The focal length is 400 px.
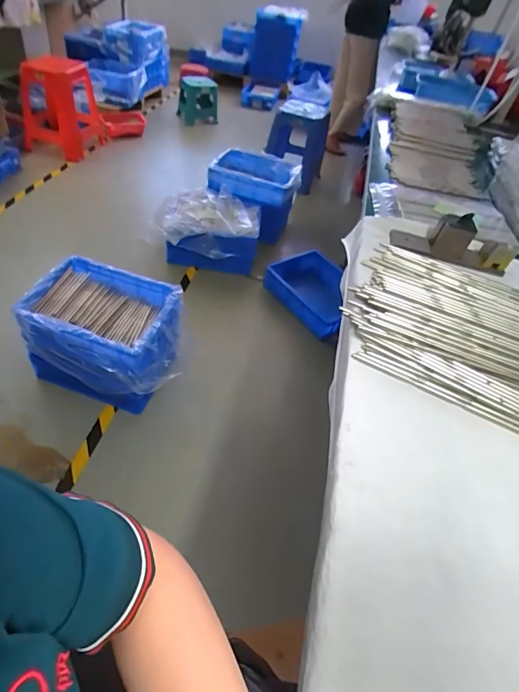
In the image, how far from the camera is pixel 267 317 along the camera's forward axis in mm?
1695

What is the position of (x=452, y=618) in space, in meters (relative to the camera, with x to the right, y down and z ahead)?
(0.163, 0.232, 0.380)

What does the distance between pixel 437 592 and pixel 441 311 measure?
38.8 cm

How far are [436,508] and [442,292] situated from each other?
367mm

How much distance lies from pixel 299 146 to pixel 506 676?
2350 mm

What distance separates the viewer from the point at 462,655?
0.363 m

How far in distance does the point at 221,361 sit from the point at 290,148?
1.421 metres

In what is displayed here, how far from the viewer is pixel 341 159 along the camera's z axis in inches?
96.94

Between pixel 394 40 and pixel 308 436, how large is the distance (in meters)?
1.920

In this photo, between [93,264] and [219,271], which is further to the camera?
[219,271]

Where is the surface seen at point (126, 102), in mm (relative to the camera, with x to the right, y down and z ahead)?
(-823, -1500, 2309)

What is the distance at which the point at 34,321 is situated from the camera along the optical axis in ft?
3.411

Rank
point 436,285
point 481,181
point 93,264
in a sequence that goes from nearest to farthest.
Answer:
point 436,285, point 481,181, point 93,264

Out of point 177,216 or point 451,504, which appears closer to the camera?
point 451,504

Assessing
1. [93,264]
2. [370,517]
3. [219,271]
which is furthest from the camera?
[219,271]

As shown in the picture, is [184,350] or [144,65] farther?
[144,65]

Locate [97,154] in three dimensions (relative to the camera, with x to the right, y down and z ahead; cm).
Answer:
(-91.3, -107.7, 211.2)

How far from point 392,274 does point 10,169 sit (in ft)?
6.443

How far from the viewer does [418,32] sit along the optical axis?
1897mm

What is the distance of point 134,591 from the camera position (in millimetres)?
269

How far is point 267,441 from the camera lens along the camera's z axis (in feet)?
4.414

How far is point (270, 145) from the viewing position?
91.84 inches

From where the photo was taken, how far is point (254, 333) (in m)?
1.647
